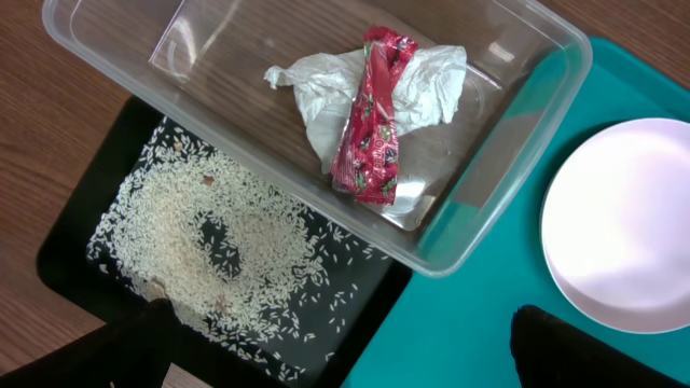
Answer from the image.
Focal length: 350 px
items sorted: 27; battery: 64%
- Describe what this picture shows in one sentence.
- A clear plastic container holding a crumpled white tissue and a red patterned wrapper sits above a black tray scattered with rice-like grains and a teal tray with a white round dish, all on a brown wood-grain surface.
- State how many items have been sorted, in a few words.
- 27 items
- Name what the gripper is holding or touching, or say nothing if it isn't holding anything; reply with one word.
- Nothing
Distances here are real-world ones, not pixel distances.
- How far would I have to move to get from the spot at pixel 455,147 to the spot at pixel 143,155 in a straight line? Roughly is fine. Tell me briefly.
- About 0.28 m, straight-line.
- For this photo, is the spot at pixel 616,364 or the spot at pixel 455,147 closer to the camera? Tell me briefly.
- Closer: the spot at pixel 616,364
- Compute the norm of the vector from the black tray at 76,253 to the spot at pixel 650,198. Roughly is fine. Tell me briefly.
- They're about 0.52 m apart.
